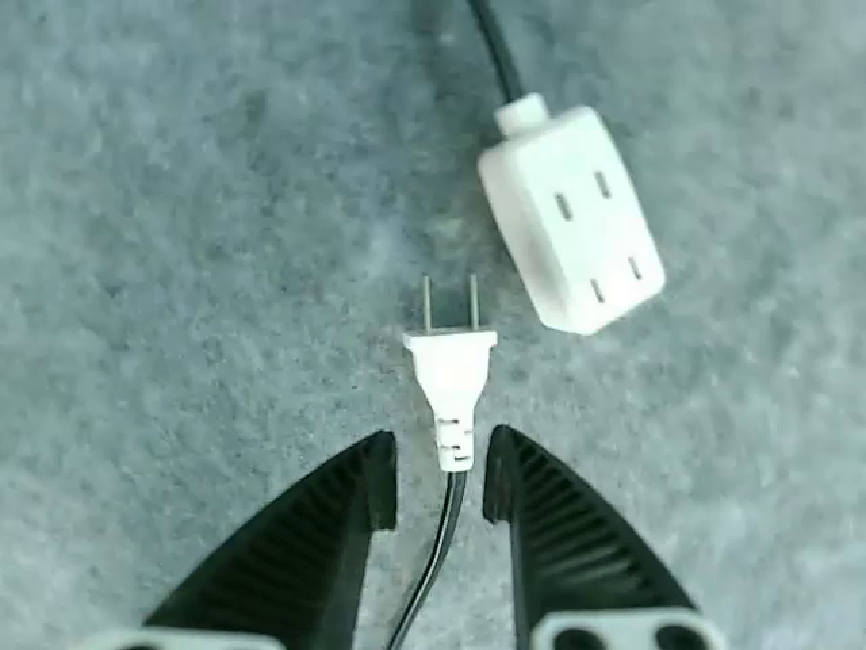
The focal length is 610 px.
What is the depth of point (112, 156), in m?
0.142
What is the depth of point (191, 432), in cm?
16.0
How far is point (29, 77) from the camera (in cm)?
13.6
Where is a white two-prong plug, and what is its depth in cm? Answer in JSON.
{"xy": [449, 355], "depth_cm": 14.7}
